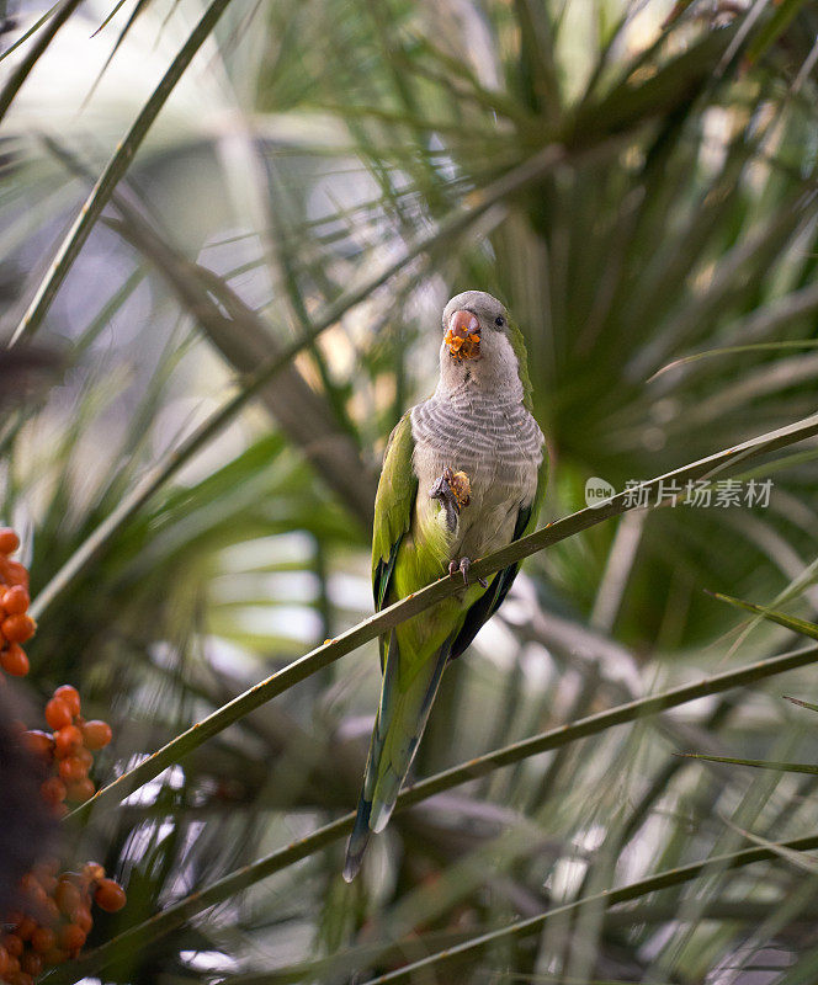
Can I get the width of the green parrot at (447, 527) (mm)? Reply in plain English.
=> That'd be about 68 millimeters.
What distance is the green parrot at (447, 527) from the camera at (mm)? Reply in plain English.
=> The green parrot at (447, 527) sits about 617 millimeters away.
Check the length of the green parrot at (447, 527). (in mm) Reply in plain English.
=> Around 270 millimeters long.
